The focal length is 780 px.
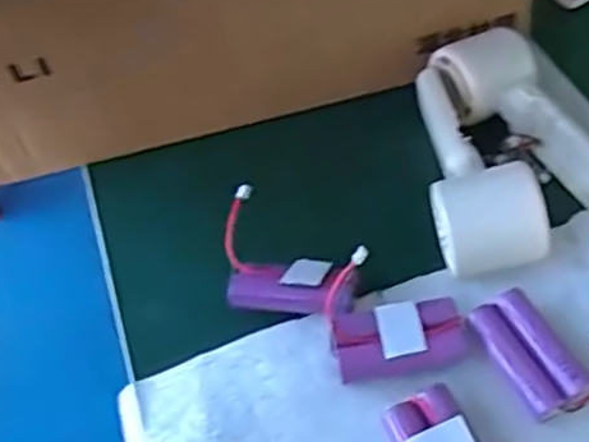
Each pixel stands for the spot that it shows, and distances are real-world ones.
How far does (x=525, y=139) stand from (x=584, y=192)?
0.177 ft

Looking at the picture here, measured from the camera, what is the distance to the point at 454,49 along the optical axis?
0.51 meters

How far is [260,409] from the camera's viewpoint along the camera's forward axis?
0.40 meters

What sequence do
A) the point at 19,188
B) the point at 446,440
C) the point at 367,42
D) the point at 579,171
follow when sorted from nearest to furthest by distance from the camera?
the point at 446,440
the point at 579,171
the point at 367,42
the point at 19,188

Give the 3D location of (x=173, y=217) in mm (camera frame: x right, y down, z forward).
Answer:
(-73, -3, 508)

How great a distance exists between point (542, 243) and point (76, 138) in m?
0.30

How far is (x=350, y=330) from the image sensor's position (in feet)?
1.32

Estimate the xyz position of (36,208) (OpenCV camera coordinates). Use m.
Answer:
(-0.461, -0.025, 1.544)

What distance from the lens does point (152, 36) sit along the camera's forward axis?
47.5 centimetres

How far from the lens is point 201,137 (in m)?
0.55

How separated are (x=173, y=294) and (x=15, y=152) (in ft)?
0.46

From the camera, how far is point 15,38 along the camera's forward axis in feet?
1.49

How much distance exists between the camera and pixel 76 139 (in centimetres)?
52.0

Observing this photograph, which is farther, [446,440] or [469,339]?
[469,339]

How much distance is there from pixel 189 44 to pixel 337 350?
210 mm

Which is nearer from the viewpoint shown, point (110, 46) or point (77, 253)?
point (110, 46)

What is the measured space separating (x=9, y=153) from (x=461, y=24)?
0.990ft

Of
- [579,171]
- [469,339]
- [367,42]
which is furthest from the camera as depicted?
[367,42]

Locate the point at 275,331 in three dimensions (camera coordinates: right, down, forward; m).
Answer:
(-0.009, 0.059, 0.430)

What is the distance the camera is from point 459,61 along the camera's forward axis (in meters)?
0.51

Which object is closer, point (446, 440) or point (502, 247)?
point (446, 440)

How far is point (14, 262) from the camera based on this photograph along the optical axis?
61.16 inches

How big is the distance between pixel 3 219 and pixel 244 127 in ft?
3.63
